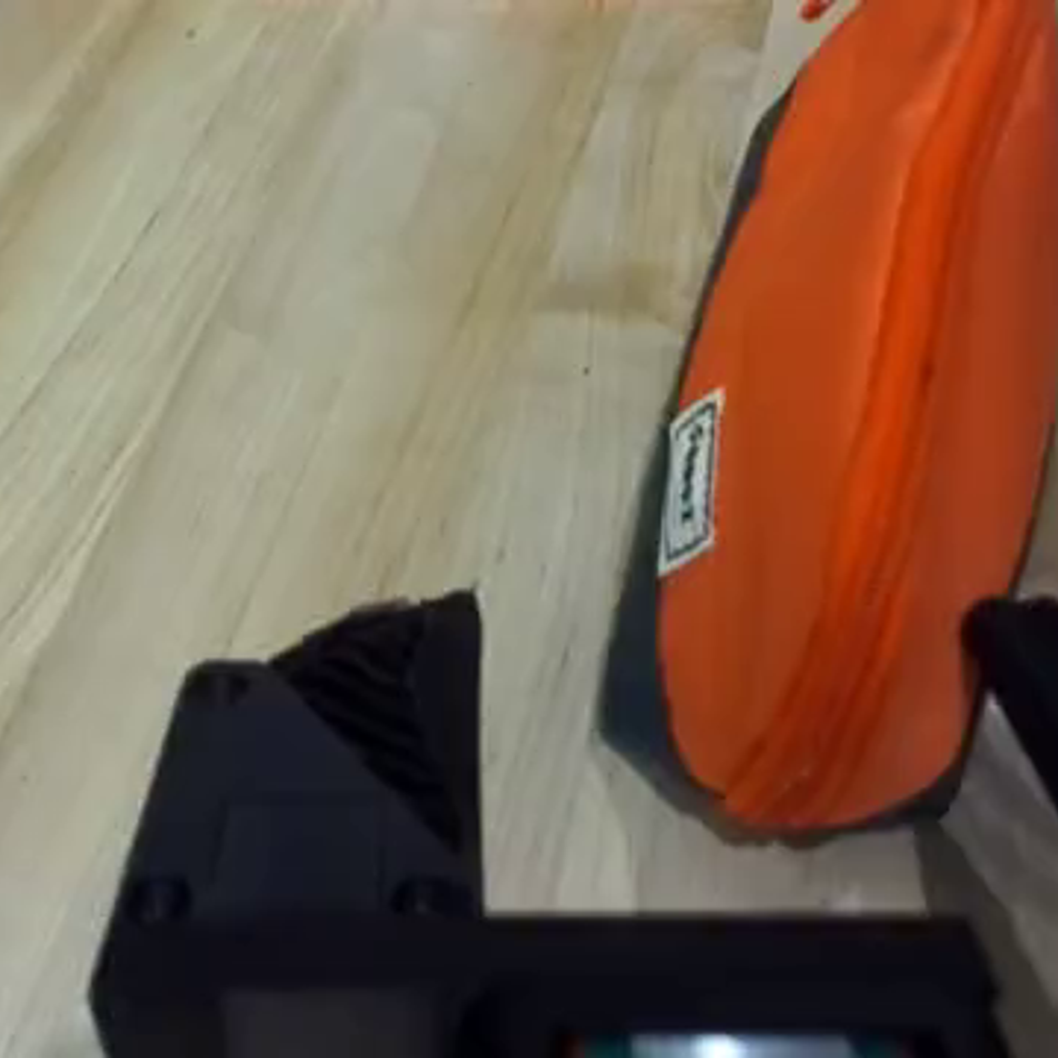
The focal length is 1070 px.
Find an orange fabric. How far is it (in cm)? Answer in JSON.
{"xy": [880, 342], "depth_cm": 18.0}
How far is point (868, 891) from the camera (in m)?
0.228
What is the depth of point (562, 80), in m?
0.350
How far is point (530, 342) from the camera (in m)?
0.301
